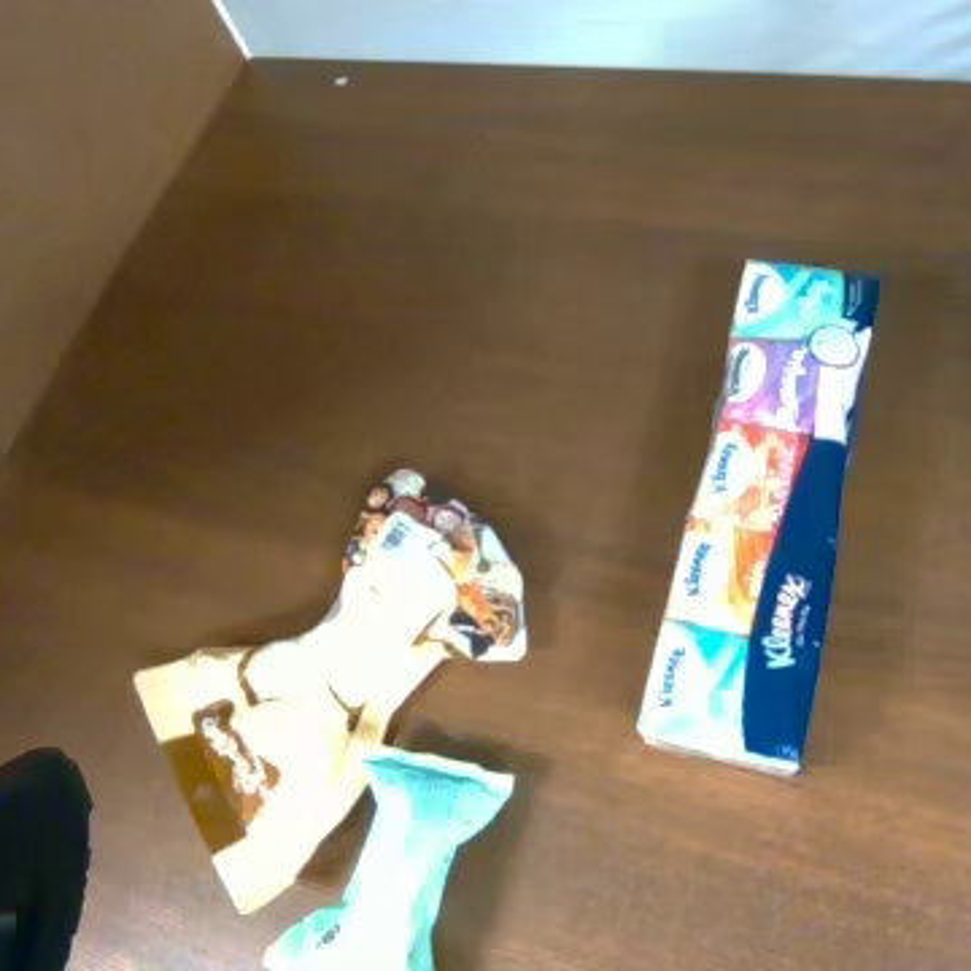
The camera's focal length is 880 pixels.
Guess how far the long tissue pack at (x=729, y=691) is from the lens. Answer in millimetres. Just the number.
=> 394
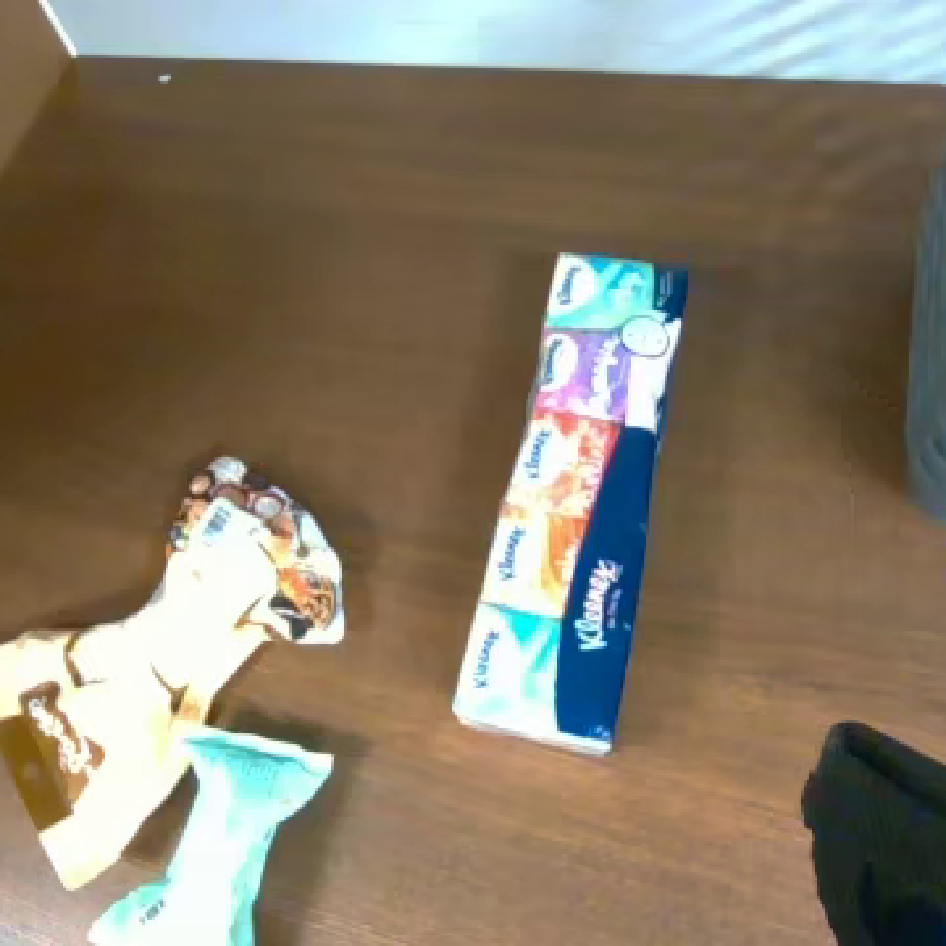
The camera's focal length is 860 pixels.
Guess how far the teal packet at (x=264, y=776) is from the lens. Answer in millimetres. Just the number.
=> 429
